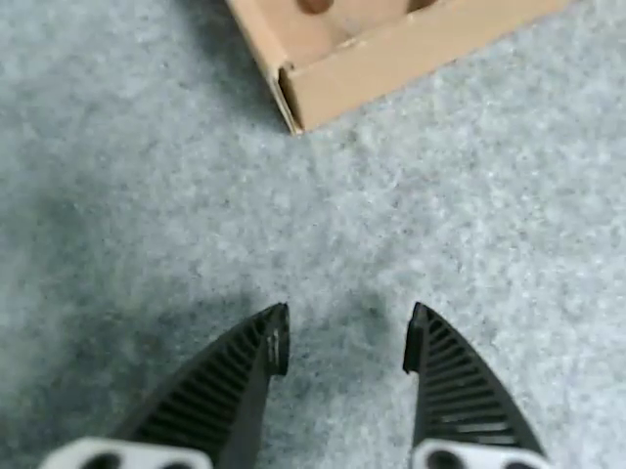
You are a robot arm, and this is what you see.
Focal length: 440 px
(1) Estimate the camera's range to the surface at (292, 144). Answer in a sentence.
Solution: From the lens, the surface at (292, 144) is about 142 mm away.
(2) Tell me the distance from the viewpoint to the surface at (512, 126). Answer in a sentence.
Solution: In camera coordinates, the surface at (512, 126) has a depth of 138 mm.
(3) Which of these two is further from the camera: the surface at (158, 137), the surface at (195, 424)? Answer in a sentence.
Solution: Depth comparison of the surface at (158, 137) and the surface at (195, 424): the farther is the surface at (158, 137).
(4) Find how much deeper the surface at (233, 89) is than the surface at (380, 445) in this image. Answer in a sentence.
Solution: Taking the surface at (380, 445) as the reference, the surface at (233, 89) is farther away by 20 mm.
